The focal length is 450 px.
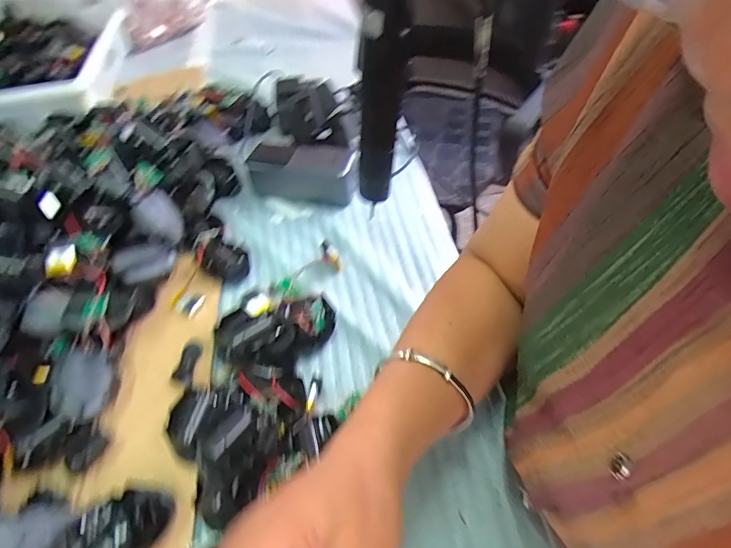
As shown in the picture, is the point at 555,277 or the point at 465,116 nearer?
the point at 555,277

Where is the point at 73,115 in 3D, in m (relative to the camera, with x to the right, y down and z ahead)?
(-0.461, -0.251, 0.702)

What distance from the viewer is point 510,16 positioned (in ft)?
5.435

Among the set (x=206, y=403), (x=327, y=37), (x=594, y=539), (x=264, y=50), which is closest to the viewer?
(x=594, y=539)

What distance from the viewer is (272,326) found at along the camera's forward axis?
39.0 centimetres

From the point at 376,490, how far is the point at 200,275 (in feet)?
1.072

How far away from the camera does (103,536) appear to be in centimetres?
30.3

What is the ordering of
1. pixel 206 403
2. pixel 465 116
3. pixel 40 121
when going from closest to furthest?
pixel 206 403 < pixel 40 121 < pixel 465 116

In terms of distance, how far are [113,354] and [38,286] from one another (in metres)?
0.096

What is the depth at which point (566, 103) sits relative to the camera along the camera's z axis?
253mm

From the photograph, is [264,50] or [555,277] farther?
[264,50]

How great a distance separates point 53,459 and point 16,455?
0.084ft

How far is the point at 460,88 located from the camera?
47.06 inches

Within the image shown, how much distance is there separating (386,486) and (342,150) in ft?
1.346

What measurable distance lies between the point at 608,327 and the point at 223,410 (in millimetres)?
284

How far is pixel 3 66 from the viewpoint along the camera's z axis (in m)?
0.690

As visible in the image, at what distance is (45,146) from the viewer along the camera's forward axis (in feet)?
1.712

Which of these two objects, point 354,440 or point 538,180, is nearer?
point 354,440

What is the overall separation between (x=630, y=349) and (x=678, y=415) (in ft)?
0.109

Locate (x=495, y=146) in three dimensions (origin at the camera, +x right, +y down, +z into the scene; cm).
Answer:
(32.0, -31.4, 109.5)

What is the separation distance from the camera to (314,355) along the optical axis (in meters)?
0.411

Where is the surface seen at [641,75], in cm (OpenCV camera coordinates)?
(13.0, -9.4, 21.0)

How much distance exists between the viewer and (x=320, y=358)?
0.409m
